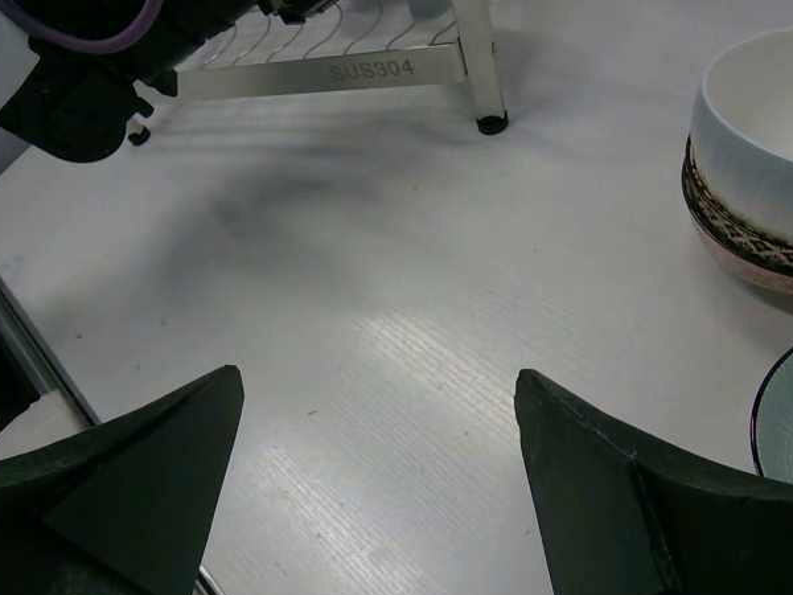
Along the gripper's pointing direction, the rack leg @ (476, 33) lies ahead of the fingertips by 26.9 cm.
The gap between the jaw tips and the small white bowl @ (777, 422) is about 17.2 cm.
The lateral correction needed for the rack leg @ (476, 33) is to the right.
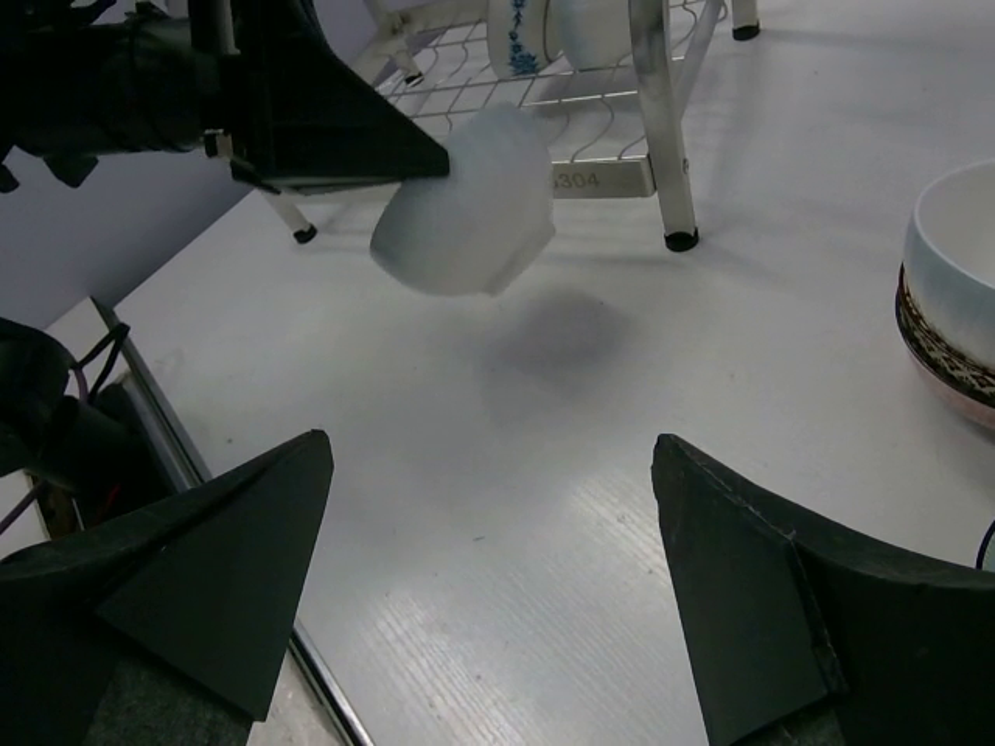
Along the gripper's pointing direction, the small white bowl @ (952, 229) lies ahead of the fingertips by 13.0 cm.
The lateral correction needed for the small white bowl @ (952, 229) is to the right.
